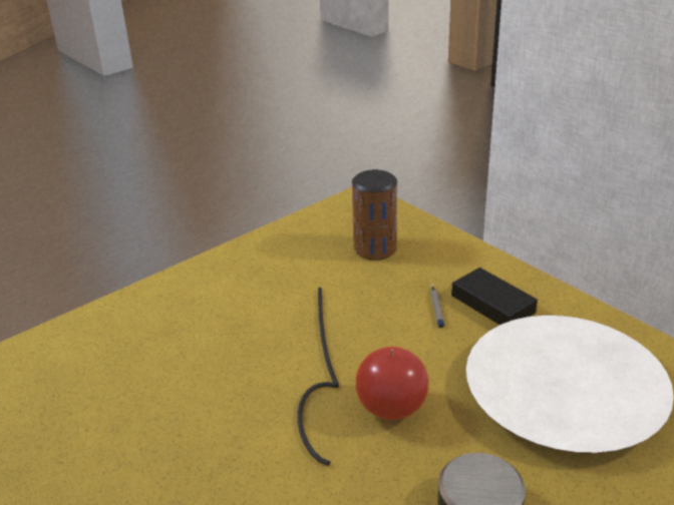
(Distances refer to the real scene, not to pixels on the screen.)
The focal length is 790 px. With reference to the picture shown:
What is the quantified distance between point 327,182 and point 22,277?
3.333 feet

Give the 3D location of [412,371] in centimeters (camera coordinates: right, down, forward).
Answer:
(8.3, 13.1, 87.4)

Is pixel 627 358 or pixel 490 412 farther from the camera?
pixel 627 358

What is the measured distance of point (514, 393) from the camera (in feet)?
3.062

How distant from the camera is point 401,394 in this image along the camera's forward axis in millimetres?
865

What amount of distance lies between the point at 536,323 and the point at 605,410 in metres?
0.152

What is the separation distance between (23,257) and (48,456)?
1.636 m

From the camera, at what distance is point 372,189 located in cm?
111.9

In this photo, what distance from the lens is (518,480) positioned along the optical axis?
2.580 feet

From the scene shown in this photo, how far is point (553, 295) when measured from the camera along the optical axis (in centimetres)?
109.8

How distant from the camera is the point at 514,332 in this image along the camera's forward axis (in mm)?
1006

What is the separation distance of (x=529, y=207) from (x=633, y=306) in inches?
10.96

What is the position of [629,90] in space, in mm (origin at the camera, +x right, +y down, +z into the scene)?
(490, -271, 1328)

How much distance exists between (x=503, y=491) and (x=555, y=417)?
15.6 cm

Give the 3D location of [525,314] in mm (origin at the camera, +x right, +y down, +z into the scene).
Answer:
(248, 81, 1046)

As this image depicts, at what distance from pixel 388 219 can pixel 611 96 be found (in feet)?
1.636

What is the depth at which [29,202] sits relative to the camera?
2.662 m

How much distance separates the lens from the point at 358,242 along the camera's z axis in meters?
1.179

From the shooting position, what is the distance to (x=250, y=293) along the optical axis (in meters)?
1.127
